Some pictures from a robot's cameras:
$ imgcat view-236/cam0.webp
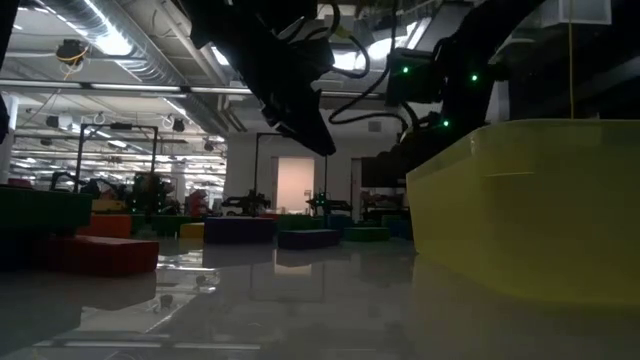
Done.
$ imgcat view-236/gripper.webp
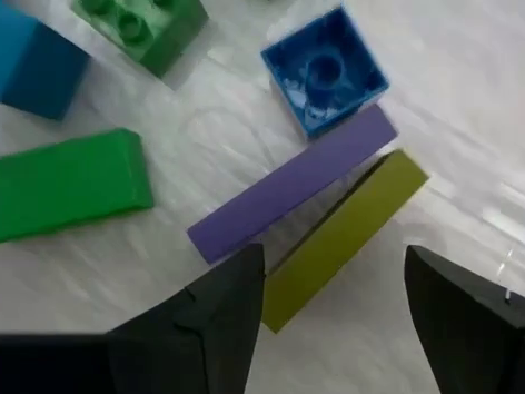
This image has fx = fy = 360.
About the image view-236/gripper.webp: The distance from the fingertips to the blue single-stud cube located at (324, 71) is 6.7 cm.
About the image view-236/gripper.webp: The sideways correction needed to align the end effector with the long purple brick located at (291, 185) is 1.5 cm left.
